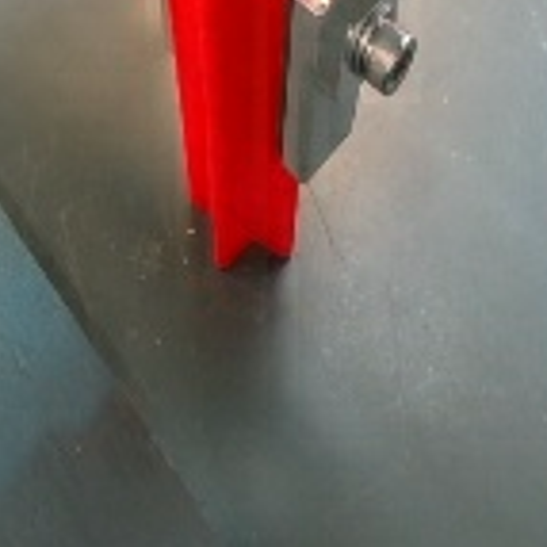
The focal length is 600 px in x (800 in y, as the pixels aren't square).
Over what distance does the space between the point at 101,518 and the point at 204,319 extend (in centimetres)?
5.8

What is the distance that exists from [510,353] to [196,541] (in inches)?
3.84

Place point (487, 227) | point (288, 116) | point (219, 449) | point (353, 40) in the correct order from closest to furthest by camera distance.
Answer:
point (353, 40)
point (288, 116)
point (219, 449)
point (487, 227)

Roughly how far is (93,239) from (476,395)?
0.382 ft

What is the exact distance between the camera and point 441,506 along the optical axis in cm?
16.3

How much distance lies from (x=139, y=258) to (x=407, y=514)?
0.09 meters

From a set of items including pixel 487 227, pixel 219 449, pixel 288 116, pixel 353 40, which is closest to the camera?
pixel 353 40

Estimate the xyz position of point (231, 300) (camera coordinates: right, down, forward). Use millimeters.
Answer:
(-13, 6, 178)

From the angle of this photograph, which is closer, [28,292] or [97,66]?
[28,292]

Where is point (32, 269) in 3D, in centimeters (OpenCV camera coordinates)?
(-6.6, -0.1, 16.0)

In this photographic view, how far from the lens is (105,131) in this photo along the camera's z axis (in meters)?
0.19

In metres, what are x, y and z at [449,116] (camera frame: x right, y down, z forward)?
(0.060, -0.040, 0.205)

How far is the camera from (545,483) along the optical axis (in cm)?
16.7

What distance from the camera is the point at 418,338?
0.18 meters

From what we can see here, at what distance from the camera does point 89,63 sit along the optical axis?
7.99 inches

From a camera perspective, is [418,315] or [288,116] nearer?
[288,116]

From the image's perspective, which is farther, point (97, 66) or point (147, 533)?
point (97, 66)

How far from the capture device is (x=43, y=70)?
20.1 cm

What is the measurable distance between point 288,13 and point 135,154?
8.4 centimetres

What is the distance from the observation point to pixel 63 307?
6.25 inches

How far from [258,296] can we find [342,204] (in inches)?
1.42

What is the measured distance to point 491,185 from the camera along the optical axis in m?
0.20

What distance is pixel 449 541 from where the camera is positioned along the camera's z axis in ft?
0.53
